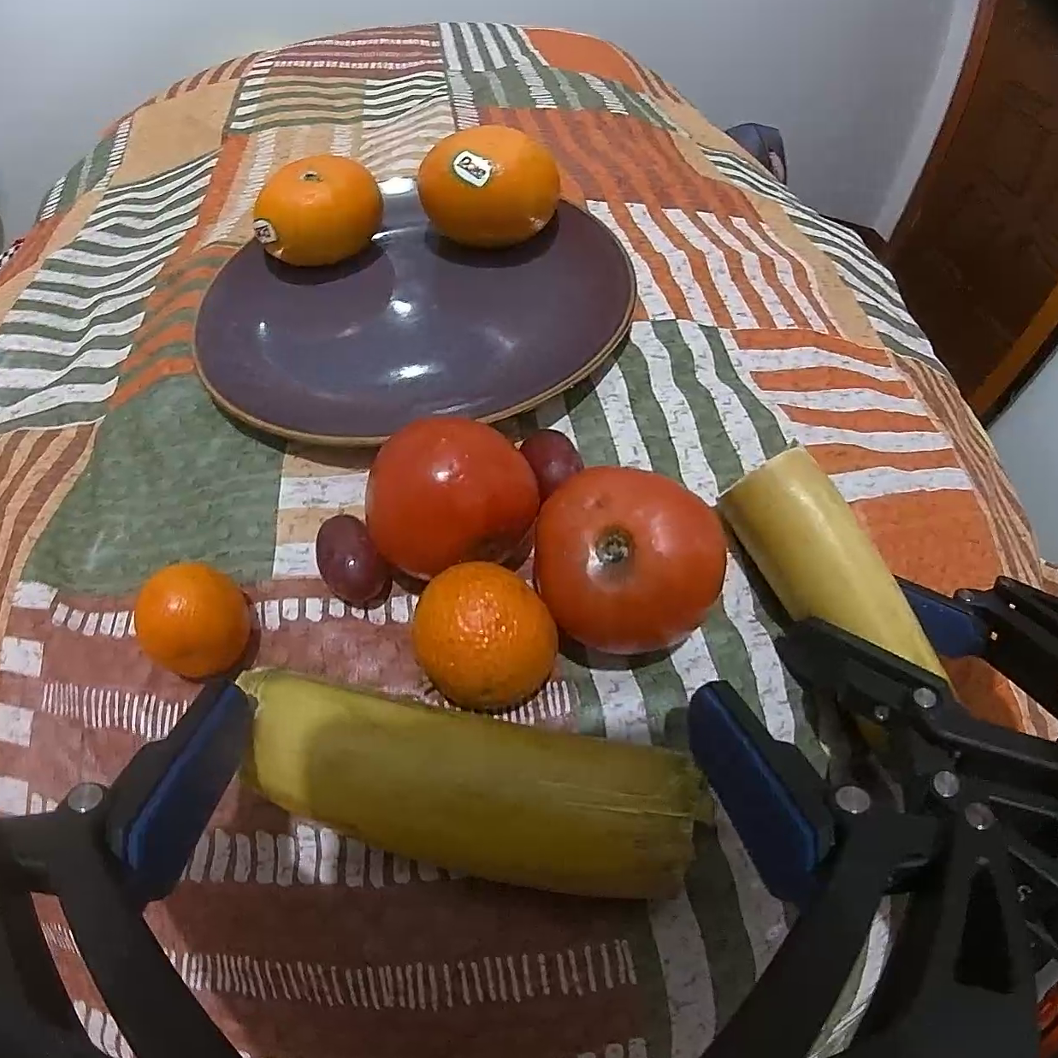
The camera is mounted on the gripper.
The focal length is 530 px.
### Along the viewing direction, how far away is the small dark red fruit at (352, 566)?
Around 14.5 cm

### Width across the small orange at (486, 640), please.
Around 3.2 cm

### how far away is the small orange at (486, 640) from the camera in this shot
Around 11.9 cm

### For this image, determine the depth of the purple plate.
Around 20.5 cm

